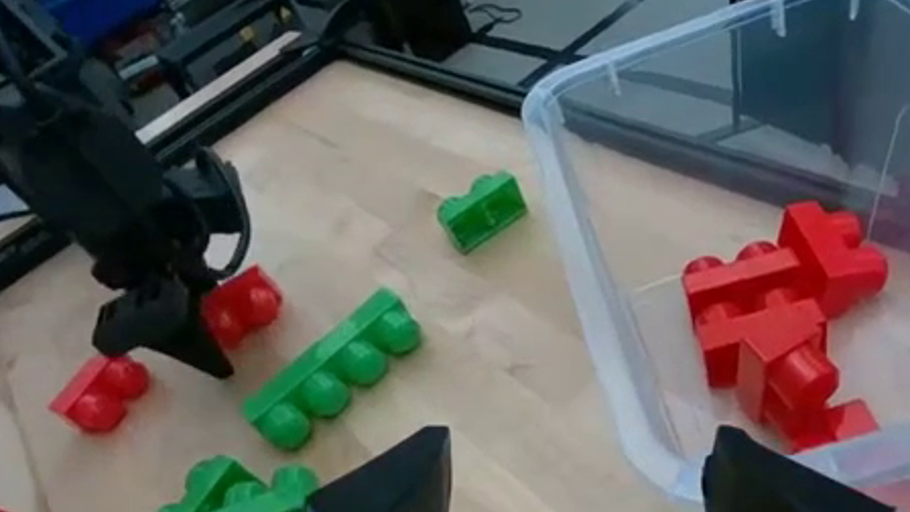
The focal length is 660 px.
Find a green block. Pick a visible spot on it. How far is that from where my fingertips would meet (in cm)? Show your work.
Where the fingertips would meet: at (583, 448), depth ≈ 10.9 cm
Green block: at (474, 214), depth ≈ 49.8 cm
Forward = object depth - fingertip depth = 49.8 - 10.9 = 38.9 cm
Right of the fingertips ≈ -4.5 cm
Down from the fingertips ≈ -11.1 cm
Straight-line distance = √(forward² + right² + down²) = √(38.9² + (-4.5)² + (-11.1)²) = 40.7 cm
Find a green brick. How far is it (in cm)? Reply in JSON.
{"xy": [218, 474], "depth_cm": 38.9}
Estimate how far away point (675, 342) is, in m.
0.392
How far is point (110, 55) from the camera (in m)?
3.442
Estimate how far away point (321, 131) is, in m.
0.719
